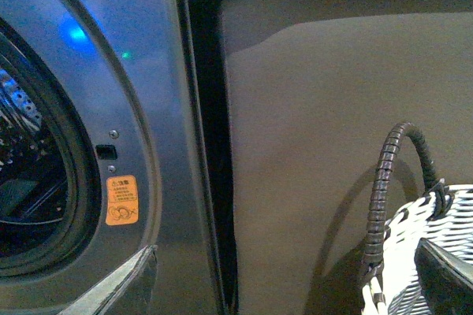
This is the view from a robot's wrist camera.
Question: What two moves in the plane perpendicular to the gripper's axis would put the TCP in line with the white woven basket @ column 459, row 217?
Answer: 8.2 in to the right, 5.1 in down.

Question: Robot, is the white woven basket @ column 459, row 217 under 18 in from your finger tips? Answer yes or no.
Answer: Yes.

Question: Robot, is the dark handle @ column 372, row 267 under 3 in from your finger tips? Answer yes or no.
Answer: No.

